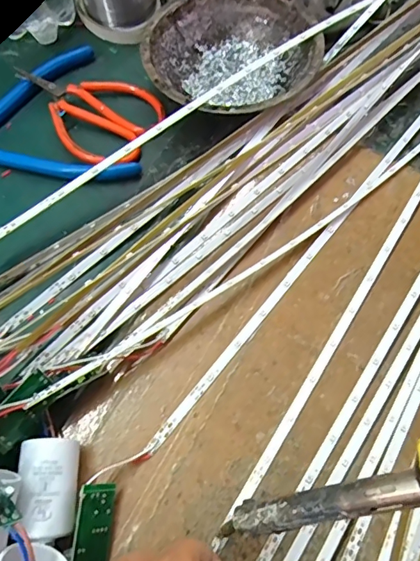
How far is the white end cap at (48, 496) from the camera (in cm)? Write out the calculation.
Edge pixels: (50, 438), (43, 542)
Physical span ≈ 5.1 cm
Apparent span = sqrt((50 - 43)^2 + (542 - 438)^2) = 104 px
Focal length ≈ 470 px
Distance from the camera = focal length * physical span / apparent span = 470 * 5.1 / 104 = 23.0 cm
